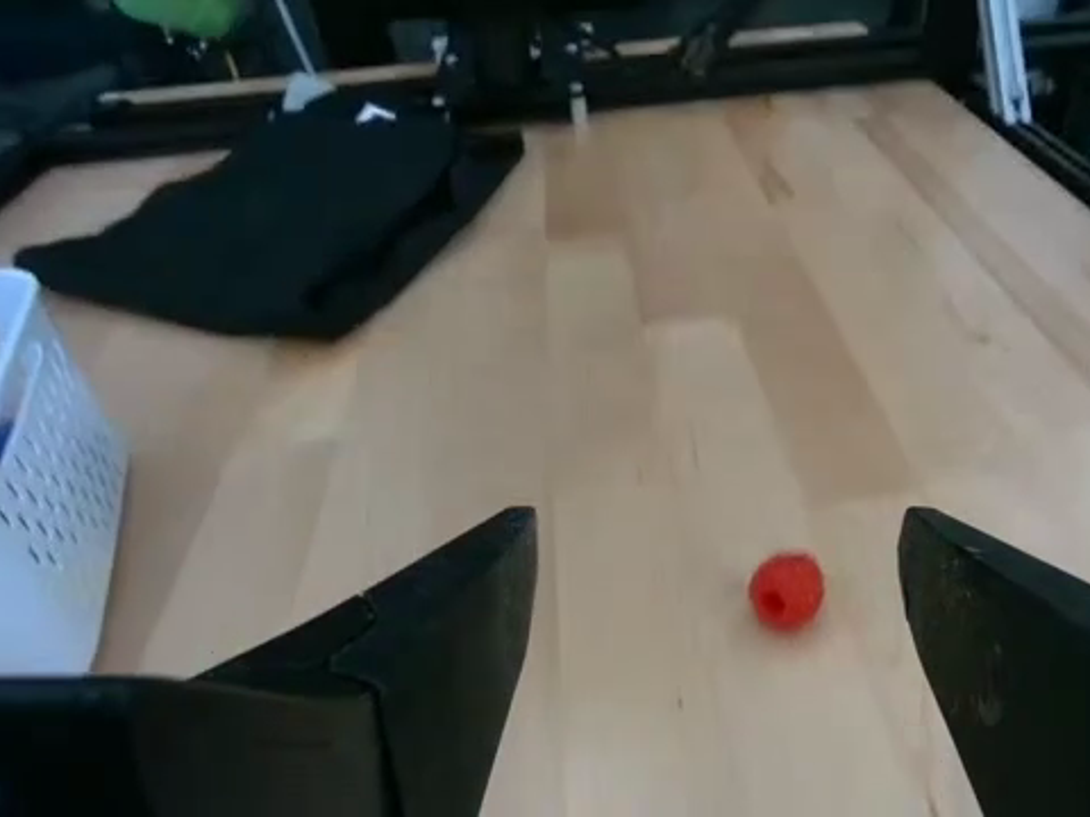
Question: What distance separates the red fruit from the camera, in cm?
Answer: I'd say 23.1cm.

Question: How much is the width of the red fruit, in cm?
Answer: About 2.4cm.

